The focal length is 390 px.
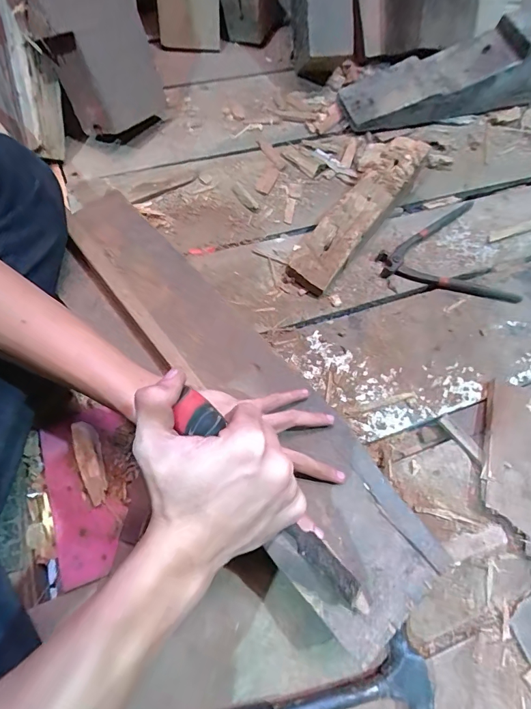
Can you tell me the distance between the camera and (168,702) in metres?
0.38

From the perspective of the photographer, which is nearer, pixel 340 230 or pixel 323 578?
pixel 323 578

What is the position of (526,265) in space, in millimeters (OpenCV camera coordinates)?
(411, -140, 616)

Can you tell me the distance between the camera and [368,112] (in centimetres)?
70.8

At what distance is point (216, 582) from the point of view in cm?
42.3

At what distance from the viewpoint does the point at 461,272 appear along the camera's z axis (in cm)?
60.7

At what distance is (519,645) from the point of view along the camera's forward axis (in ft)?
1.36

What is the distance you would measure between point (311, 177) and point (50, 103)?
1.386 ft

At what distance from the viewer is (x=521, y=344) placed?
0.57 m

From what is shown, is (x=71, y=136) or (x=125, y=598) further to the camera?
(x=71, y=136)

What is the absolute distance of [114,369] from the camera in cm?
32.8

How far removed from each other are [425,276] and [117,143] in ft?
1.85

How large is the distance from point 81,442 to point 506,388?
0.55 metres

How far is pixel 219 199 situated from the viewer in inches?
25.22

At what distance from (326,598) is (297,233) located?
0.49m

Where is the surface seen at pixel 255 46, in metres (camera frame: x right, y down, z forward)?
(-0.020, -0.632, 0.804)

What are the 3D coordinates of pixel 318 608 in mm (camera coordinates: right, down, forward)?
(47, 225, 346)

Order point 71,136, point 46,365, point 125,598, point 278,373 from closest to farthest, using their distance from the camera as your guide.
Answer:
point 125,598 → point 46,365 → point 278,373 → point 71,136

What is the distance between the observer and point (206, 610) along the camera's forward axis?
0.41 meters

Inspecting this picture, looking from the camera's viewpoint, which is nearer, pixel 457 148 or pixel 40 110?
pixel 40 110

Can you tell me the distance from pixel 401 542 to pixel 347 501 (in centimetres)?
6.1

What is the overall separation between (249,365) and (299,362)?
117mm

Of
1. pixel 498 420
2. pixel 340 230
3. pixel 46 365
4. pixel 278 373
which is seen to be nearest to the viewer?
pixel 46 365
